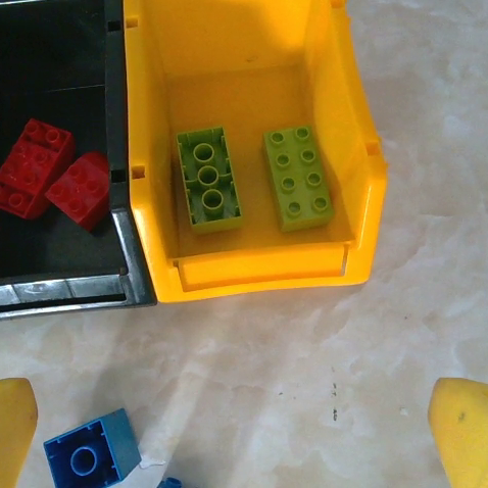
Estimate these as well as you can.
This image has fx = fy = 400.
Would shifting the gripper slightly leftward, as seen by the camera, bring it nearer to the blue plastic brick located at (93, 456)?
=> yes
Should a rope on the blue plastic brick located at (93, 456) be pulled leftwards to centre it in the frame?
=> no
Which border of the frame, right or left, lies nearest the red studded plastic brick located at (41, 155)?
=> left
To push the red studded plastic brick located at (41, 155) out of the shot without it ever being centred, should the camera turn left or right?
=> right
